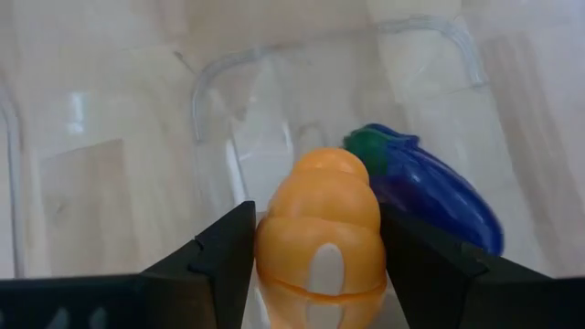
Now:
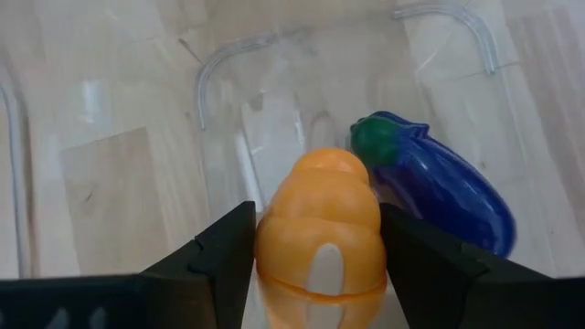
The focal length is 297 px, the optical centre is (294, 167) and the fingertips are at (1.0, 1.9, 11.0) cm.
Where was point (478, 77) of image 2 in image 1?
[463, 91]
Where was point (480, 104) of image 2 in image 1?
[465, 119]
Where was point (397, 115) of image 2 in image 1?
[388, 127]
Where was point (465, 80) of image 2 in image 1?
[451, 95]
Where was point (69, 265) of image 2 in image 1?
[42, 273]
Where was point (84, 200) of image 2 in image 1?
[57, 211]
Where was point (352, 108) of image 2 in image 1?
[338, 121]
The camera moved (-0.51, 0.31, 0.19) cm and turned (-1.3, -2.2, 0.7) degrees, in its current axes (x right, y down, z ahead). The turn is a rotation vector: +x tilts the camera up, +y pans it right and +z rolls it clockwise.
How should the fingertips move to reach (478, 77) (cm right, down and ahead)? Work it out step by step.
In image 1: (463, 91)
Lens distortion: small
Without the rotation = (463, 91) rotated by (1.3, 2.2, -0.7) degrees = (479, 80)
Shift in y = 80 - 77 = 3 px, too small to triangulate
Estimated depth ≈ 13.3 cm
Right of the camera = (x - centre x) * depth / focal length = (478 - 294) * 13.3 / 297 = 8.2 cm
Down from the camera = (y - centre y) * depth / focal length = (77 - 167) * 13.3 / 297 = -4.0 cm
From the fingertips = (right, down, depth) - fingertips = (8.2, -4.0, 13.3) - (1.0, 1.9, 11.0) = (7.2, -5.9, 2.3) cm
Between the fingers? no
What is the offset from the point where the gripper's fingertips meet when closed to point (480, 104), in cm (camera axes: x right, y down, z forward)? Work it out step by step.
In image 1: (465, 119)
Lens distortion: small
Without the rotation = (465, 119) rotated by (1.3, 2.2, -0.7) degrees = (481, 109)
Shift in y = 109 - 104 = 5 px, too small to triangulate
Estimated depth ≈ 13.2 cm
Right of the camera = (x - centre x) * depth / focal length = (480 - 294) * 13.2 / 297 = 8.3 cm
Down from the camera = (y - centre y) * depth / focal length = (104 - 167) * 13.2 / 297 = -2.8 cm
From the fingertips = (right, down, depth) - fingertips = (8.3, -2.8, 13.2) - (1.0, 1.9, 11.0) = (7.3, -4.7, 2.2) cm
Between the fingers? no
